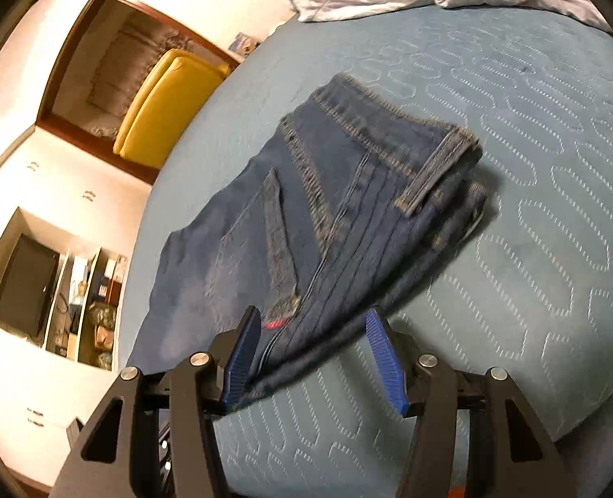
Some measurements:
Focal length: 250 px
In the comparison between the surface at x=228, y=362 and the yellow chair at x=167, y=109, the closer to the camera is the surface at x=228, y=362.
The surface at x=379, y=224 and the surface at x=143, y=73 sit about 325.8 centimetres from each other.
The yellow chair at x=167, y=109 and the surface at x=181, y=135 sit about 22.4 centimetres from each other.
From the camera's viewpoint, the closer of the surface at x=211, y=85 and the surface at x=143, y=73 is the surface at x=211, y=85.
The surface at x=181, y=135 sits 137.9 centimetres from the camera.
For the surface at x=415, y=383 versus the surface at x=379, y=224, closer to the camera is the surface at x=415, y=383.
